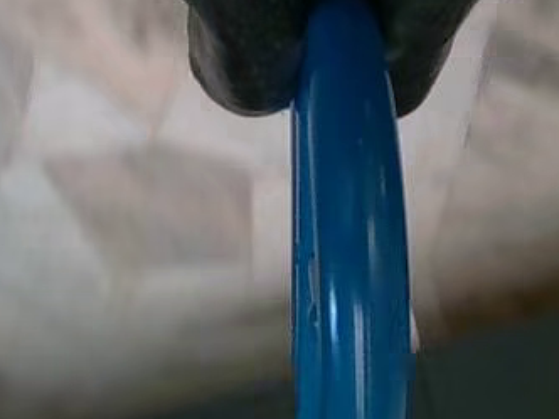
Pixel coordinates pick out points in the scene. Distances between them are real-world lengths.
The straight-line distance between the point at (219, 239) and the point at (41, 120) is 12.3 inches.
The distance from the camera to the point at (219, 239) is 40.5 inches.
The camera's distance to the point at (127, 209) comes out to 38.2 inches.
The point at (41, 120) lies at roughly 33.8 inches from the camera.
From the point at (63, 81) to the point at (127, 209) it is 8.6 inches.
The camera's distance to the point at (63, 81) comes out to 32.4 inches.
